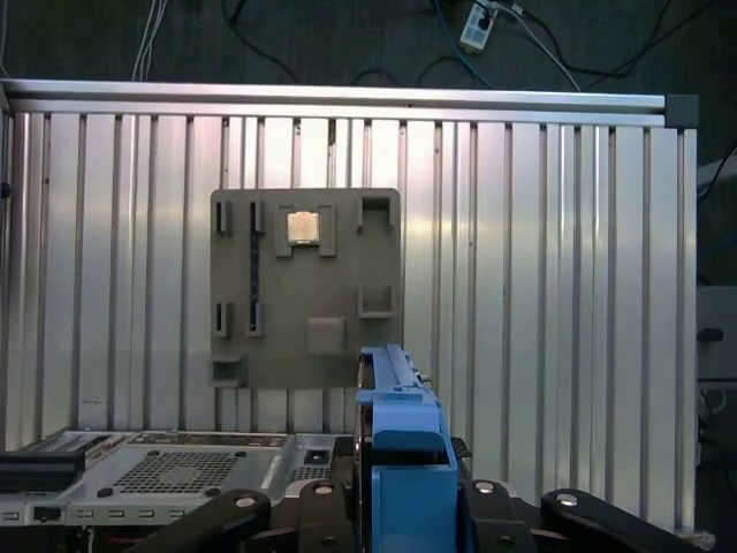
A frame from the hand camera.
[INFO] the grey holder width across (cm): 21
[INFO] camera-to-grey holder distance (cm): 50
